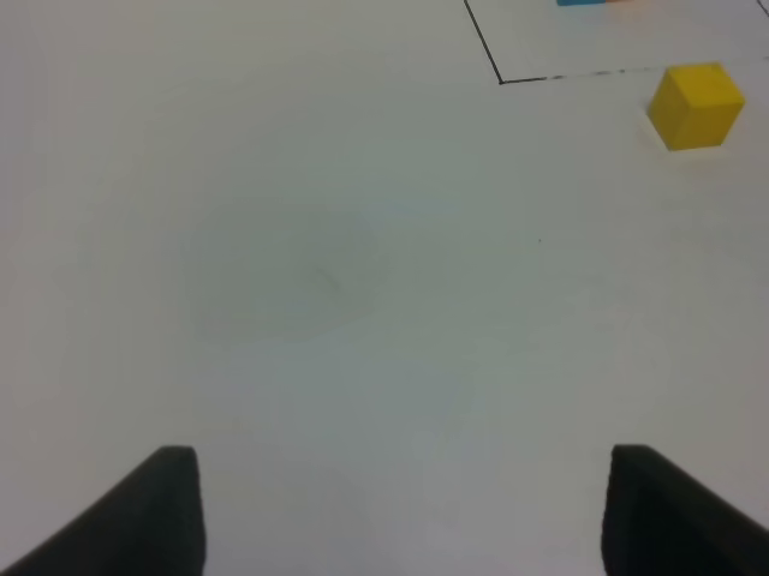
For the yellow cube at (698, 102), the width is 6 centimetres.
The picture puts the yellow cube at (698, 102) at a depth of 45 centimetres.
